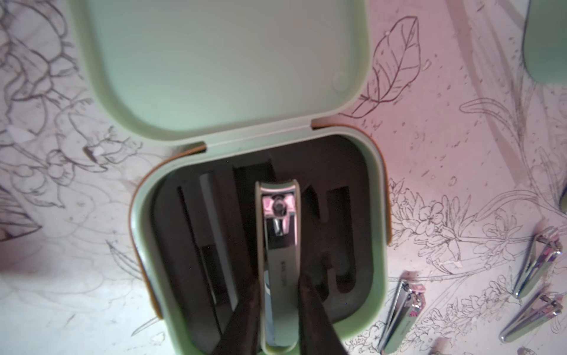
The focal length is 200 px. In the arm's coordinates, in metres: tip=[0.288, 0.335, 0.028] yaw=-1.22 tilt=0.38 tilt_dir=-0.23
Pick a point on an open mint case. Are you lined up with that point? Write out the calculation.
Open mint case: pixel (379, 215)
Where the gripper would land: (280, 287)
Gap right in the image ~ 0.049 m
Gap up in the image ~ 0.031 m
Image right, in the arm's axes = (cos(yaw), sin(yaw)) = (cos(-1.22), sin(-1.22)) = (0.344, -0.939)
Image up, in the arm's axes = (-sin(yaw), cos(yaw)) = (0.939, 0.344)
Move = gap right * image right + gap up * image up = 0.049 * (0.344, -0.939) + 0.031 * (0.939, 0.344) = (0.046, -0.035) m
New position = tip + move = (0.288, 0.335) + (0.046, -0.035) = (0.334, 0.300) m
Distance to move = sqrt(0.046**2 + (-0.035)**2) = 0.058 m
Lined up (within 0.02 m)? 0.058 >= 0.02, so no
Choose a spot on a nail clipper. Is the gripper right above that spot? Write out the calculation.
Nail clipper: pixel (279, 233)
Where the gripper would land: (280, 287)
Gap right in the image ~ -0.004 m
Gap up in the image ~ 0.030 m
Image right, in the arm's axes = (cos(yaw), sin(yaw)) = (cos(-1.22), sin(-1.22)) = (0.344, -0.939)
Image up, in the arm's axes = (-sin(yaw), cos(yaw)) = (0.939, 0.344)
Move = gap right * image right + gap up * image up = -0.004 * (0.344, -0.939) + 0.030 * (0.939, 0.344) = (0.027, 0.014) m
New position = tip + move = (0.288, 0.335) + (0.027, 0.014) = (0.315, 0.349) m
Distance to move = sqrt(0.027**2 + 0.014**2) = 0.030 m
Lined up (within 0.02 m)? 0.030 >= 0.02, so no
